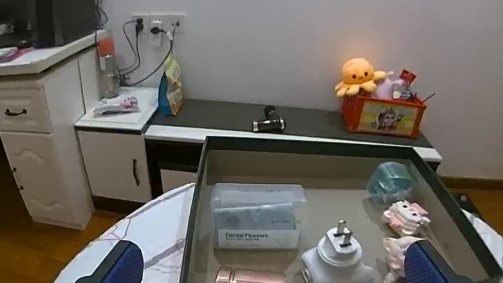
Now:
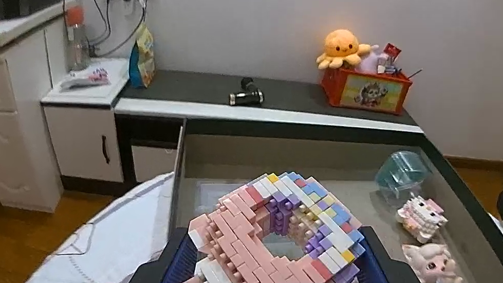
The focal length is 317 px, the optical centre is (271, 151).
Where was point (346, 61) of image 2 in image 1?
[362, 88]
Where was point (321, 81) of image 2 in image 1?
[341, 108]
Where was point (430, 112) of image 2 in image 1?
[447, 135]
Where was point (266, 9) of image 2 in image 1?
[286, 40]
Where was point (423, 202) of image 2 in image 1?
[406, 205]
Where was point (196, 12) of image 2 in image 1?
[220, 44]
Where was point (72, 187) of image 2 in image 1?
[102, 206]
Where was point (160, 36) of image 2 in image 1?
[186, 67]
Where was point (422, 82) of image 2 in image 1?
[438, 106]
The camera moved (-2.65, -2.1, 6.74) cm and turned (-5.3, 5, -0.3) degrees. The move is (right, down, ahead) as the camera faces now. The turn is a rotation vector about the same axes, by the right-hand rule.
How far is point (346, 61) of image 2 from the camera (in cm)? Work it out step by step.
Match in image 1: (362, 88)
Lens distortion: small
Corrected for the turn = (362, 88) rotated by (5.3, -5, 0.3) degrees = (335, 59)
Disparity in x = 335 - 346 = -11 px
Pixels from centre = 335 - 271 = 64 px
Depth = (focal length · move right - pixels from centre · move ahead) / disparity = (317 · (-2.65) - 64 · 6.74) / (-11) = (-840.05 - 431.36) / (-11) = -1271.41 / (-11) = 115.6 cm
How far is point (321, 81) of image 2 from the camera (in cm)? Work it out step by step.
Match in image 1: (341, 108)
Lens distortion: small
Corrected for the turn = (341, 108) rotated by (5.3, -5, 0.3) degrees = (314, 79)
Disparity in x = 314 - 321 = -7 px, too small to triangulate
Depth by eye ≈ 138.9 cm
